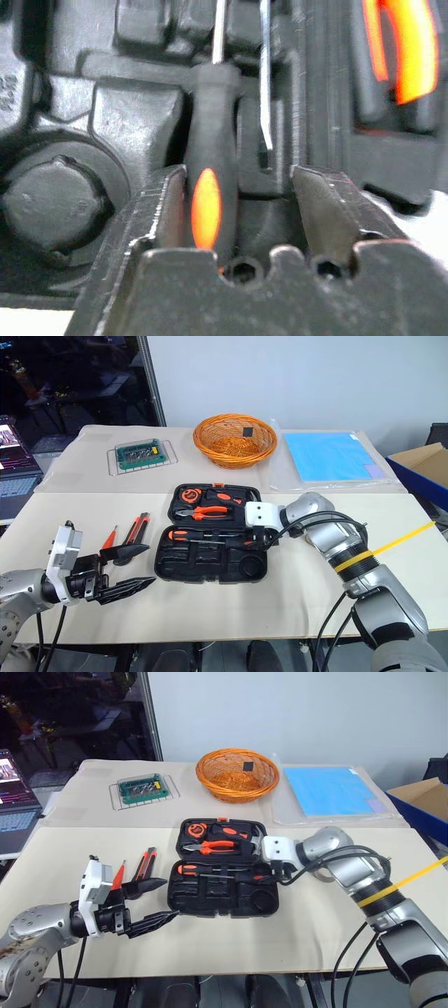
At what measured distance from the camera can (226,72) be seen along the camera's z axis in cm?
11.2

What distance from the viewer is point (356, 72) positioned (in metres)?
0.126

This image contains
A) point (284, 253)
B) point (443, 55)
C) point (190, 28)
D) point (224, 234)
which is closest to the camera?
point (284, 253)

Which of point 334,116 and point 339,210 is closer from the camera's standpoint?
point 339,210

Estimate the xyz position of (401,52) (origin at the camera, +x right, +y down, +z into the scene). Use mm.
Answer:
(92, -58, 137)

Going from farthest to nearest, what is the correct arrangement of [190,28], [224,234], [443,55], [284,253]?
[443,55]
[190,28]
[224,234]
[284,253]

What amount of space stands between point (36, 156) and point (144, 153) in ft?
0.121

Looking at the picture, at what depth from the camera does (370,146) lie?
123mm

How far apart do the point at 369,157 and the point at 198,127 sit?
7.7 centimetres

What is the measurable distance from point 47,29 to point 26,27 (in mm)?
14

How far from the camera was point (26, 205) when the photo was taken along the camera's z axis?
87 mm

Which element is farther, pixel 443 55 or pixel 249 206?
pixel 443 55

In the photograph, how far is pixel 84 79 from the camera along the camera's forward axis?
109 mm

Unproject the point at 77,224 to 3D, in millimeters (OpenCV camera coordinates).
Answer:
(-46, 19, 90)

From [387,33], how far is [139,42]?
0.399ft

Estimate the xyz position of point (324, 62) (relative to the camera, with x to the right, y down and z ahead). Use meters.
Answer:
(0.047, -0.047, 0.123)

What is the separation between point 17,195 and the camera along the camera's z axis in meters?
0.087

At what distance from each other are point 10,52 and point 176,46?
2.36 inches

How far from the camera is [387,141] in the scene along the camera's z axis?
126 millimetres

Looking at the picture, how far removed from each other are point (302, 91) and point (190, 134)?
53mm

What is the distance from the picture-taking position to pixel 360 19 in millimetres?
129

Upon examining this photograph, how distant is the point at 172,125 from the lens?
0.344 ft

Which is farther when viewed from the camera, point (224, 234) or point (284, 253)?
point (224, 234)
